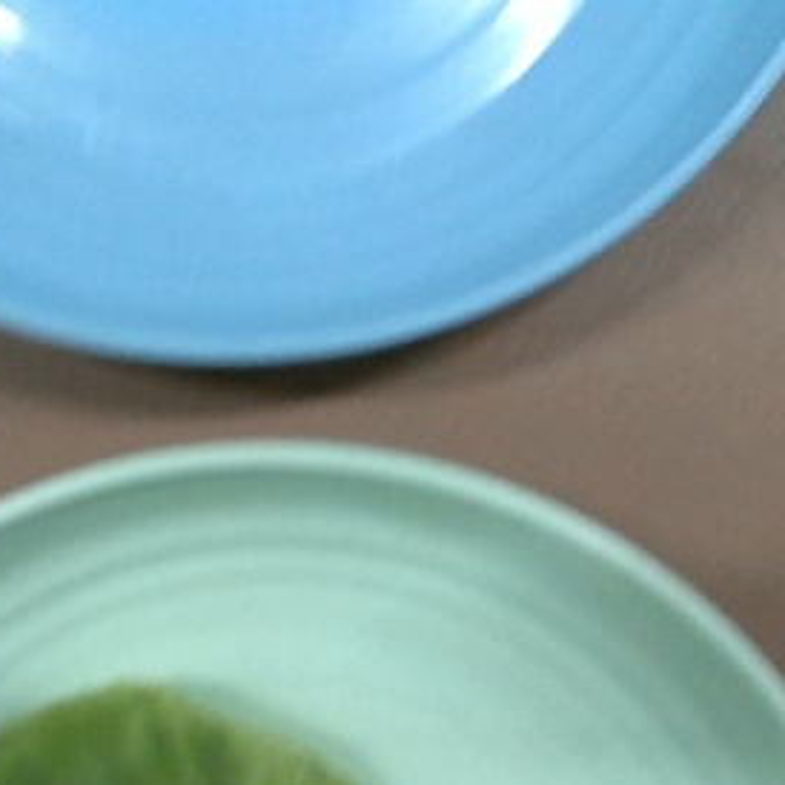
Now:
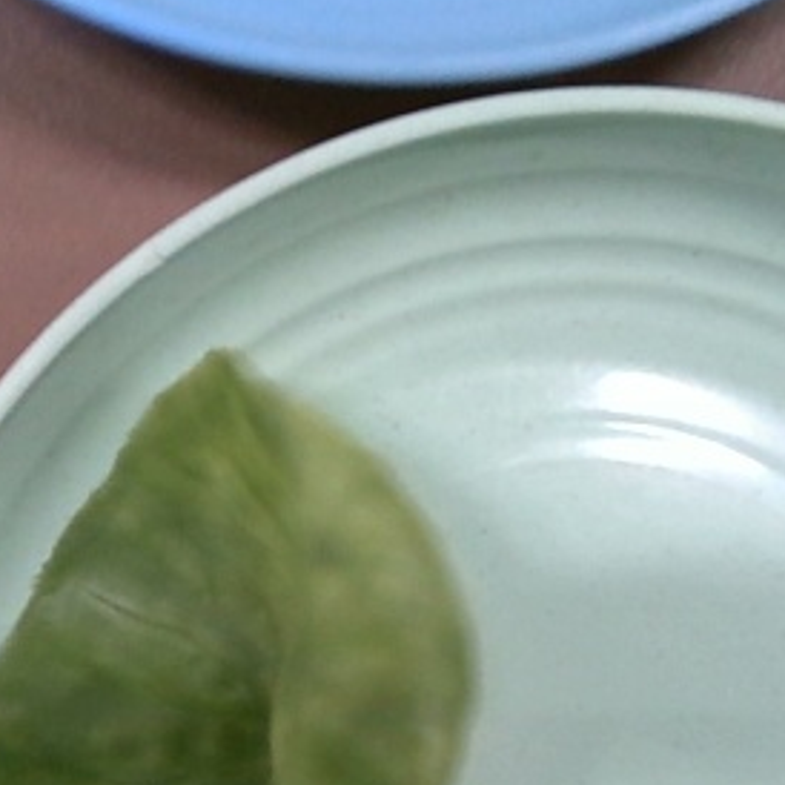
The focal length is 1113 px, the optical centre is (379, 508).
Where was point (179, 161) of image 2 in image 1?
[64, 384]
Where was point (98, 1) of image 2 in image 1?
out of view
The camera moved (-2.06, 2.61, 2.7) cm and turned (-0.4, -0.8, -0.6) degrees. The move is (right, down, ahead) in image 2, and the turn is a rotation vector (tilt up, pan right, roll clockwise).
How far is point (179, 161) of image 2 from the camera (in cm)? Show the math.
In image 1: (64, 384)
Lens distortion: small
Without the rotation = (64, 384) rotated by (0.4, 0.8, 0.6) degrees = (82, 373)
Parallax in y = 373 - 161 = 212 px
Pixels from centre = 373 - 508 = -135 px
Depth = (focal length * move down - pixels from centre * move ahead) / parallax = (1113 * 2.61 - (-135) * 2.7) / 212 = (2904.93 - (-364.5)) / 212 = 3269.43 / 212 = 15.4 cm
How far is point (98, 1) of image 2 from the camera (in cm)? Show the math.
In image 1: out of view, so can't triangulate
Depth ~ 12.9 cm
